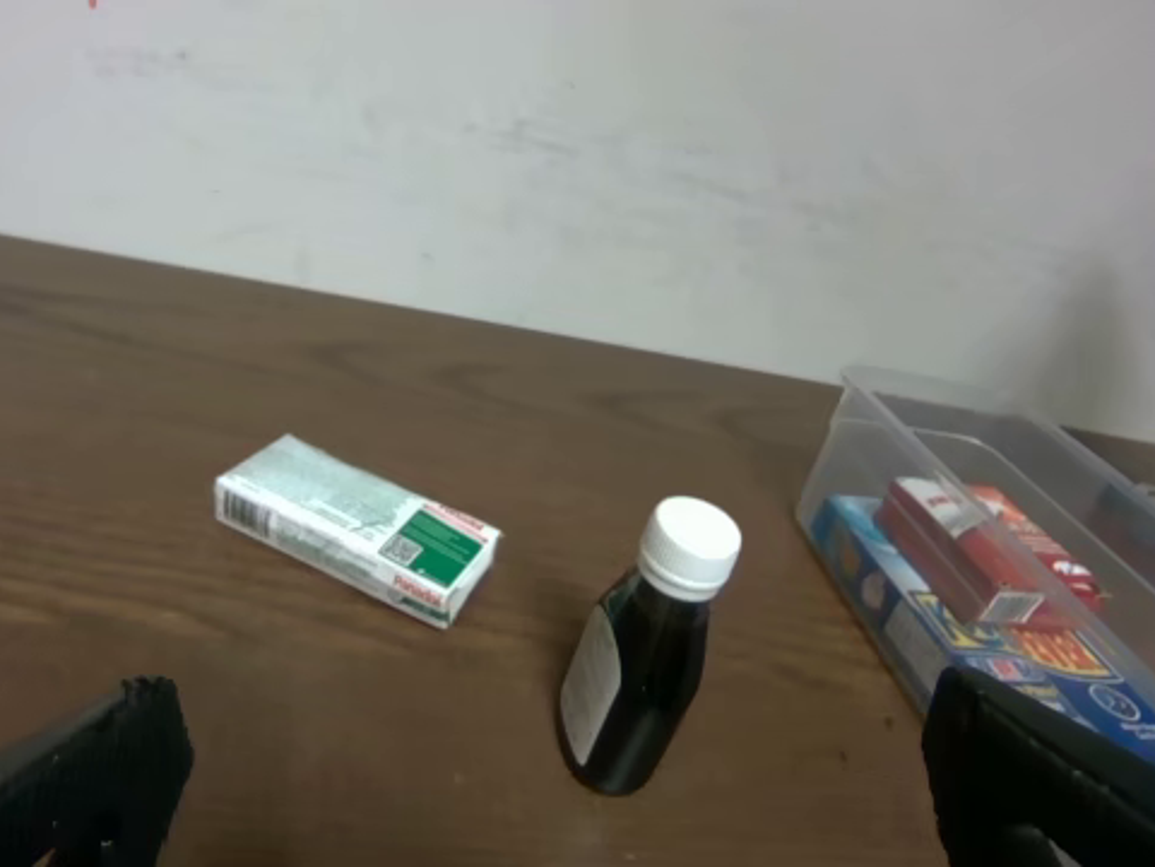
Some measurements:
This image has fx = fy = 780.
Guess how far the box located at <378, 538> is from the lens. In inches, please.
Around 13.2 inches
Width of the box located at <378, 538> please. In inches, please.
Around 1.9 inches
how long the box located at <378, 538> is? In inches, please.
Around 4.8 inches
What's the camera depth reading for the white cap located at <689, 545>? In inches, please.
Around 9.6 inches
Report the depth value at the bottle located at <636, 665>. In inches, please.
Around 10.3 inches
How broad is the white cap located at <689, 545>? In inches, please.
Around 1.1 inches
